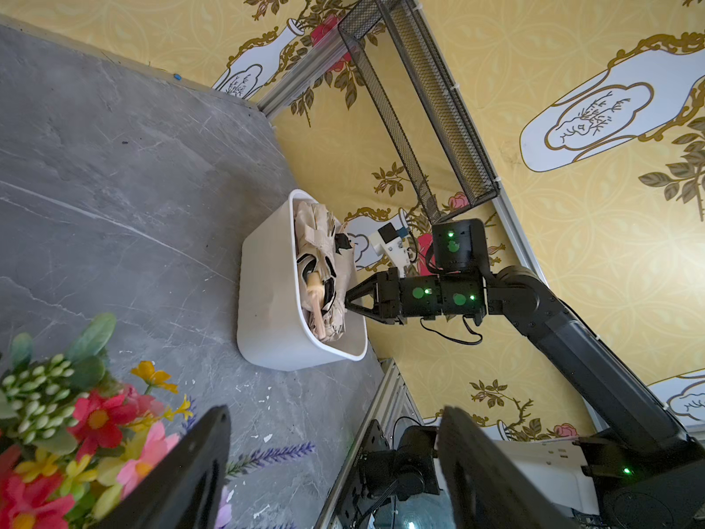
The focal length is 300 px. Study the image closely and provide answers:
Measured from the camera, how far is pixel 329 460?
0.499m

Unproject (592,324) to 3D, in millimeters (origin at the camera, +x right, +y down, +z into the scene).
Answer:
(505, 117, 667)

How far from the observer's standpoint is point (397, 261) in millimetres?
494

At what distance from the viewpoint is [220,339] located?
15.84 inches

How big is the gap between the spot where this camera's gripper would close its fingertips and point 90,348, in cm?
14.0

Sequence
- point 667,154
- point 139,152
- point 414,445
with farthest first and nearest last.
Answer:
point 667,154 > point 414,445 > point 139,152

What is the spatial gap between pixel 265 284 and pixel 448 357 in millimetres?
563

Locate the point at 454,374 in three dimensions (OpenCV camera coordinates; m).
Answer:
(0.261, 0.264, 0.793)

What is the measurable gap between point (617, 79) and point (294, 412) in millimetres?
793

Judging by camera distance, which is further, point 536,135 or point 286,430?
point 536,135

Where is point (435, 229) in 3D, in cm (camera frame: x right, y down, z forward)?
(11.4, -4.7, 42.2)

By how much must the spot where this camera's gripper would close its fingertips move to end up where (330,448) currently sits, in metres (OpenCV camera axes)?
(-0.033, 0.247, 0.415)

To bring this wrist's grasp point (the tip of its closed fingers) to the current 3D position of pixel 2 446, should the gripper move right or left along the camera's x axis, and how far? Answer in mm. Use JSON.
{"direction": "left", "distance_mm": 139}

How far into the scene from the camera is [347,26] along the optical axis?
0.652m

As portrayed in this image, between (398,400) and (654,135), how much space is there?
722mm

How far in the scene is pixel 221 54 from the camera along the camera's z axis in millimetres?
558

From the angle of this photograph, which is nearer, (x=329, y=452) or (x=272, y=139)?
(x=329, y=452)

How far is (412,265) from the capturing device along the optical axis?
0.768 m

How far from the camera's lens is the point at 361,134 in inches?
29.02

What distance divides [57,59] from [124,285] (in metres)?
0.291

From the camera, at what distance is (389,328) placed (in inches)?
32.65

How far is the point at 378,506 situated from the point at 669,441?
0.372 metres

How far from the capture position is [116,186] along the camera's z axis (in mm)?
351

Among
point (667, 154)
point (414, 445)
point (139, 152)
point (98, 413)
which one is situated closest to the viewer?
point (98, 413)

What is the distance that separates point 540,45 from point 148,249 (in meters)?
0.767

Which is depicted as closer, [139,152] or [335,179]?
[139,152]

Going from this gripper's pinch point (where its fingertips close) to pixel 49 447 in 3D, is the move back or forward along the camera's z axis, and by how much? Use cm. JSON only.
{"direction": "forward", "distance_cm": 1.7}
